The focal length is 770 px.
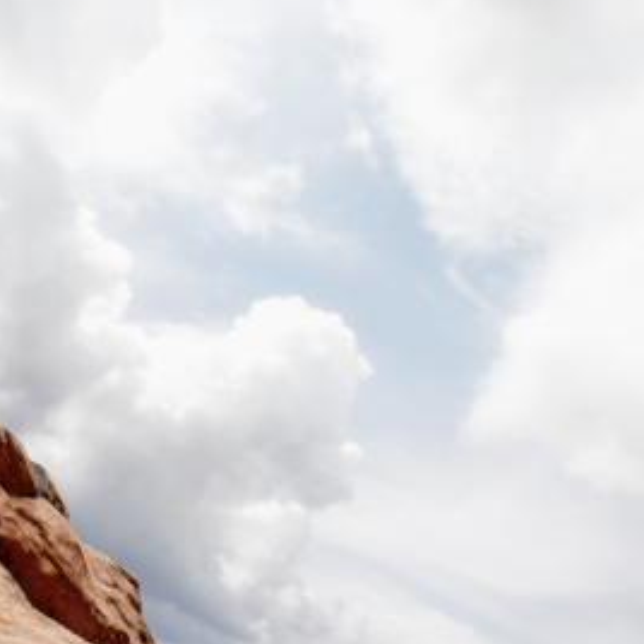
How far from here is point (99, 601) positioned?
33789 millimetres

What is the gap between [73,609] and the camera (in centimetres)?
3113

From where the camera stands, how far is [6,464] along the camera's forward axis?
107 feet

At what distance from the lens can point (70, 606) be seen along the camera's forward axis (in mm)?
31067

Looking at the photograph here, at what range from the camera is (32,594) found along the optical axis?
29.3 metres
